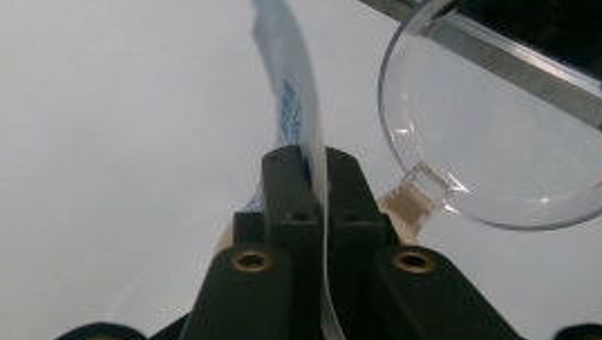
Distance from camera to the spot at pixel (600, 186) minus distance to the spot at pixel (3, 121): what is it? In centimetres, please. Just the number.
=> -11
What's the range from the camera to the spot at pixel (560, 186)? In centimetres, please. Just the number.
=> 15
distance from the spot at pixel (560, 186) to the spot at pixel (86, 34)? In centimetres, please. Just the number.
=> 28
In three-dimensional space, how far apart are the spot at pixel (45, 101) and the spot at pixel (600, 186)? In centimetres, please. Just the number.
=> 27
